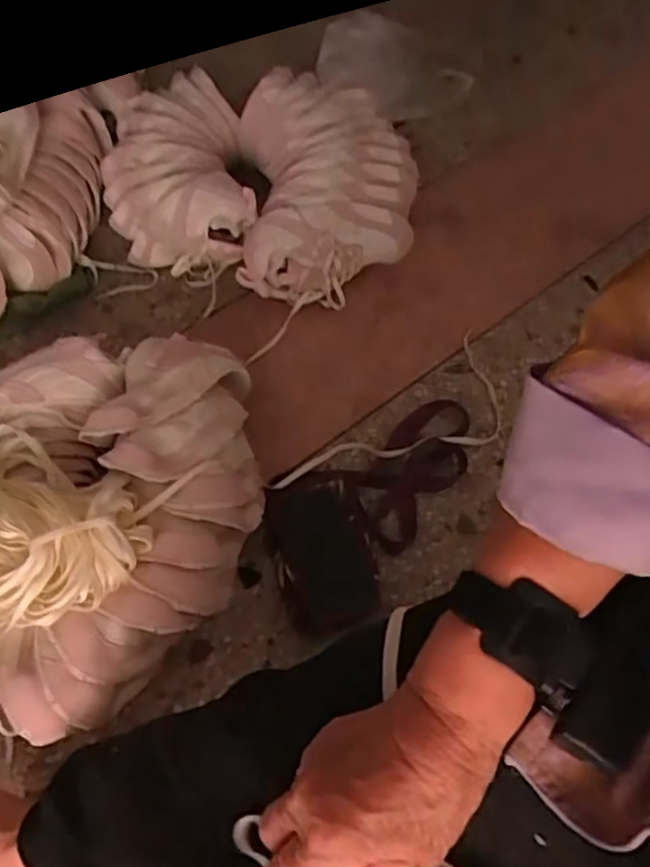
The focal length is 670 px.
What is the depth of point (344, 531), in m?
0.805
